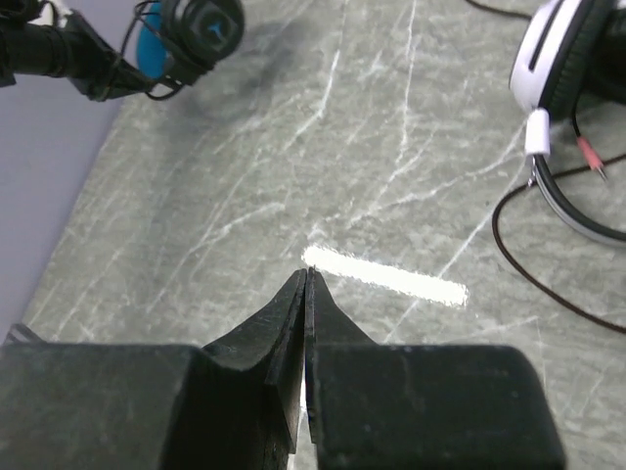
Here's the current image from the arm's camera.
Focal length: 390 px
camera to pixel [370, 417] distance pls
In centimeters, please.
approx. 3.0 cm
From where this photo was taken, how far away is the white headset at pixel [559, 59]? In centimeters, please.
approx. 28.0 cm
If I'm looking through this camera, how far away is pixel [478, 192]? In centimeters, please.
approx. 36.9 cm
